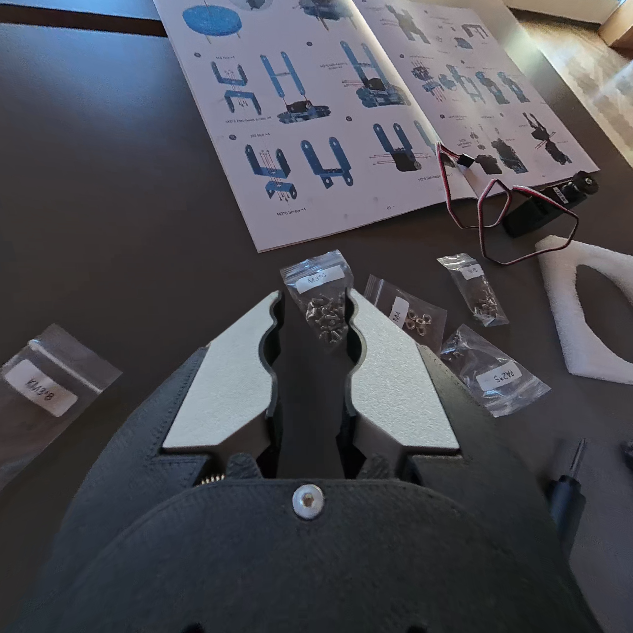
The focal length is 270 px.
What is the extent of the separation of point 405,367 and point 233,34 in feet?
0.999

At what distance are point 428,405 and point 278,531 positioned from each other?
0.047 metres

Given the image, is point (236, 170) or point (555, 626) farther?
point (236, 170)

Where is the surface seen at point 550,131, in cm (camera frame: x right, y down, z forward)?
(27.5, -21.8, 31.2)

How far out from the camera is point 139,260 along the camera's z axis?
14.7cm

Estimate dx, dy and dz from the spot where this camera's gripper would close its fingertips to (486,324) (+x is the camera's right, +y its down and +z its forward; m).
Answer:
(0.122, 0.020, 0.036)

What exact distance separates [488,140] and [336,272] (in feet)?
0.795

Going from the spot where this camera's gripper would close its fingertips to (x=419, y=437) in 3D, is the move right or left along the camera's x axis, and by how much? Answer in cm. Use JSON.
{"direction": "right", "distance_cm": 2.6}

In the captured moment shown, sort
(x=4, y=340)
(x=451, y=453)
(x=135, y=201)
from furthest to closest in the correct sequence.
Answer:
(x=135, y=201)
(x=4, y=340)
(x=451, y=453)

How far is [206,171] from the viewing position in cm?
17.7

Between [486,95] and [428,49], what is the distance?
0.270 feet

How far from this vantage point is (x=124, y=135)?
171mm

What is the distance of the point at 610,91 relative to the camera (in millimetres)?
3254

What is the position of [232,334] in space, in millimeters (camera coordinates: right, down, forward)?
(-32, 7, 101)

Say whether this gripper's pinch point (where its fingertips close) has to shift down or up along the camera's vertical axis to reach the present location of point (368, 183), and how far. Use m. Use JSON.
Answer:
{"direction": "up", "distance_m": 0.088}

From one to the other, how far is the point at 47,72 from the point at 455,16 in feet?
1.514

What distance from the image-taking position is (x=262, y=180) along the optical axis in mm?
186

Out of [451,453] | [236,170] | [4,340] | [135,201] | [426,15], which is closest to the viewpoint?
[451,453]

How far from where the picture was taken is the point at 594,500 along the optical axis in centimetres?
16.8

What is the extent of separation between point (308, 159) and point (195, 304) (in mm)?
137

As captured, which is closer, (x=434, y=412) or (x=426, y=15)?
(x=434, y=412)

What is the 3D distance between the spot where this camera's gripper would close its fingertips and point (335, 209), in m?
0.076

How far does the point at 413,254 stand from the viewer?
0.198 m

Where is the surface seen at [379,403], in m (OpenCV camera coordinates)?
(0.017, 0.024, 0.073)

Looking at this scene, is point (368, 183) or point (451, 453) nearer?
point (451, 453)

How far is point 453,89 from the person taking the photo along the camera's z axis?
0.931 feet

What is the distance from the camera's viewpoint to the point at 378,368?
0.085m
